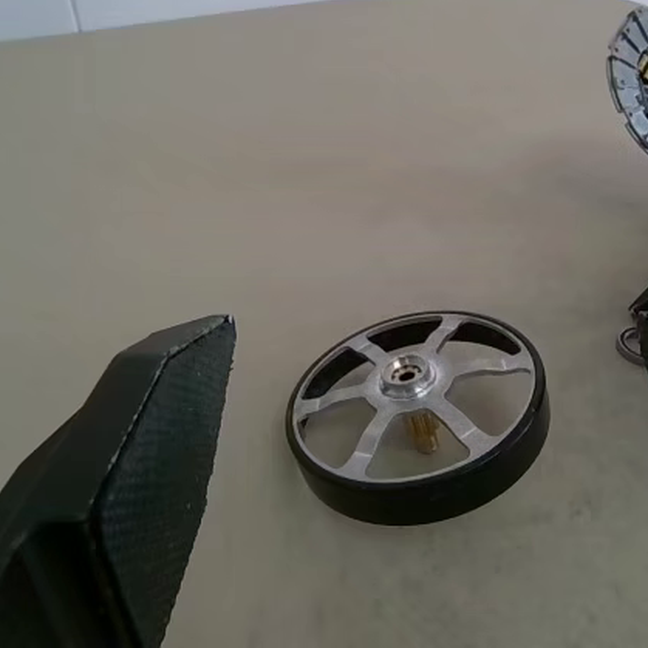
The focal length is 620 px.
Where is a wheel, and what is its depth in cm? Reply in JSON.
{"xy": [407, 361], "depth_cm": 19.8}
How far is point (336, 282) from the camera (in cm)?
26.3
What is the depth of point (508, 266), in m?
0.276
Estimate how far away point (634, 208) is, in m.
0.320
